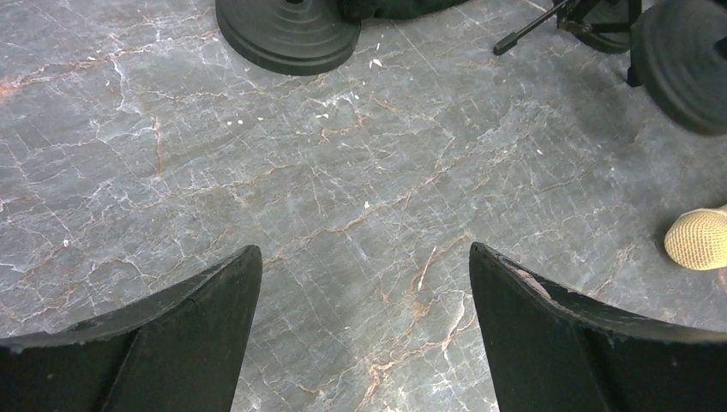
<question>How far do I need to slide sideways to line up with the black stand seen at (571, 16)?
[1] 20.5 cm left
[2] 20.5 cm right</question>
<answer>2</answer>
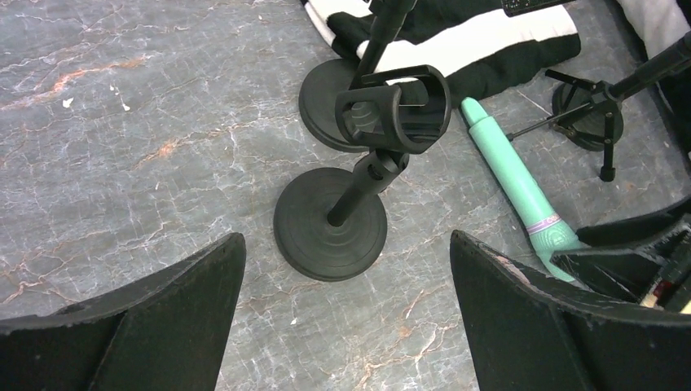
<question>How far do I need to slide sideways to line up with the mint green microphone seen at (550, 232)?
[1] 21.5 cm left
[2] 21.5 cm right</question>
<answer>2</answer>
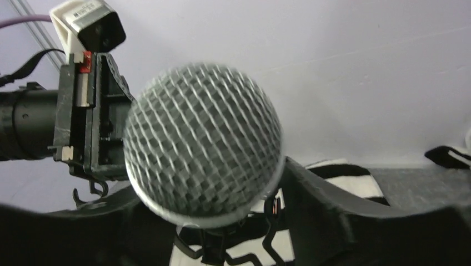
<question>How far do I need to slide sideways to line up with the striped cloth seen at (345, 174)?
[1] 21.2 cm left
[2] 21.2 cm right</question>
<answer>2</answer>
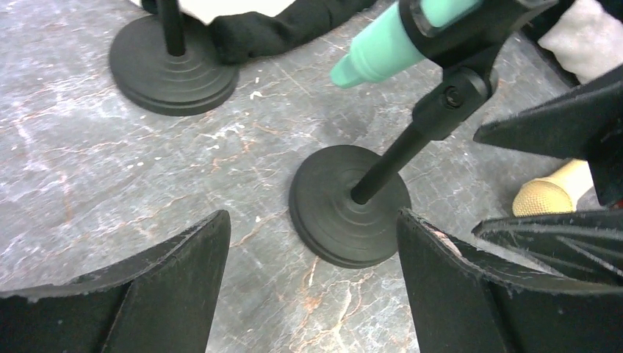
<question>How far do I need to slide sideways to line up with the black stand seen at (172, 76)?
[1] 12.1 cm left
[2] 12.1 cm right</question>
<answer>1</answer>
